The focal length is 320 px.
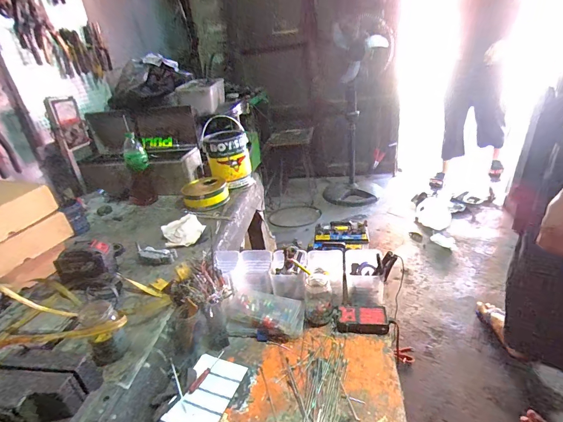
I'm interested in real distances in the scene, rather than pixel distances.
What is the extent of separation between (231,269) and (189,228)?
24.1 centimetres

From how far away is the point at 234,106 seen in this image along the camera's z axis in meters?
1.451

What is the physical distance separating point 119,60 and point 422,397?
1866mm

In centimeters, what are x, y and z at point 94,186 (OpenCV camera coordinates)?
(-74.8, -9.6, 129.7)

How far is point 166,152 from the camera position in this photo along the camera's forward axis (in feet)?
4.632

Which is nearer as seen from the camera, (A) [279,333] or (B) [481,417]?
(A) [279,333]

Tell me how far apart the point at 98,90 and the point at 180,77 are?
370 mm

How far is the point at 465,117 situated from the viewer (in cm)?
222.0

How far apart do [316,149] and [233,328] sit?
5.991 feet

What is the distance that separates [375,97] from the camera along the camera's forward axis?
2.165 m

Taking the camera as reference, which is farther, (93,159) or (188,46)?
(188,46)

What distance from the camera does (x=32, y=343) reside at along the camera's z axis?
1.892 ft

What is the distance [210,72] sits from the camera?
2305 millimetres

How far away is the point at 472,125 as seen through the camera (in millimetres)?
2251

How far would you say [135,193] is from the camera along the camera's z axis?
4.144ft

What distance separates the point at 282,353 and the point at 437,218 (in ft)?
5.123

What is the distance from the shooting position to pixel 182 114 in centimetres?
144.6

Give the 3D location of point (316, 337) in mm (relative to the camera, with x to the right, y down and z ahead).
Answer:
(74, 273, 694)

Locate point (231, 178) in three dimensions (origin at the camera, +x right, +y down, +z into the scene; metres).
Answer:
(-0.192, -0.125, 1.244)

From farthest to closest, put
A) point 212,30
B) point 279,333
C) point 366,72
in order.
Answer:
point 212,30 → point 366,72 → point 279,333

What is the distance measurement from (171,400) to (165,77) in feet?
4.477

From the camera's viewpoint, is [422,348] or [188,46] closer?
[422,348]

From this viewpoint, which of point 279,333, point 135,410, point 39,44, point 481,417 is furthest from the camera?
point 39,44
